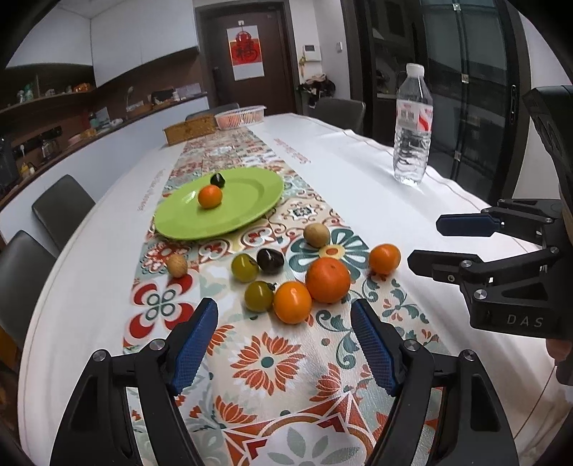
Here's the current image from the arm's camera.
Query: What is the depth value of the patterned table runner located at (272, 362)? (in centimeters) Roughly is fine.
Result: about 15 cm
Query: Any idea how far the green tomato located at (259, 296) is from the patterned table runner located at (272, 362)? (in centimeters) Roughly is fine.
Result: about 6 cm
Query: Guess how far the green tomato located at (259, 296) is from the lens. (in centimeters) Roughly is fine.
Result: about 18 cm
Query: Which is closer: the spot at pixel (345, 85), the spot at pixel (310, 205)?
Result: the spot at pixel (310, 205)
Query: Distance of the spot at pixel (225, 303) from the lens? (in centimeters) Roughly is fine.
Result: about 20 cm
